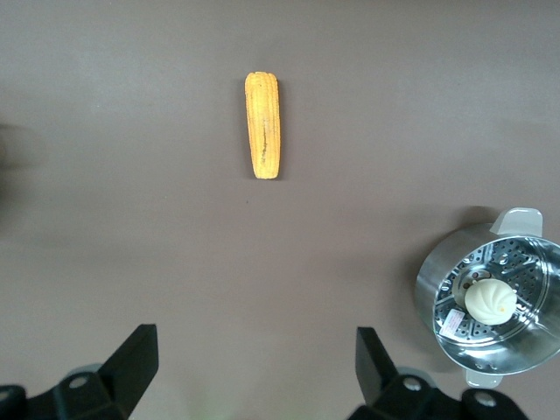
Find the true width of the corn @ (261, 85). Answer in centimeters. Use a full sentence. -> To fit around the corn @ (261, 85), the fingers should spread 4.6cm.
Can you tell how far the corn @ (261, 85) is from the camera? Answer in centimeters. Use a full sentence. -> Relative to the camera, the corn @ (261, 85) sits at a depth of 47.6cm.
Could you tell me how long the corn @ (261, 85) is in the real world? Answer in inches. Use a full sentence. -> The overall length of the corn @ (261, 85) works out to 6.0in.
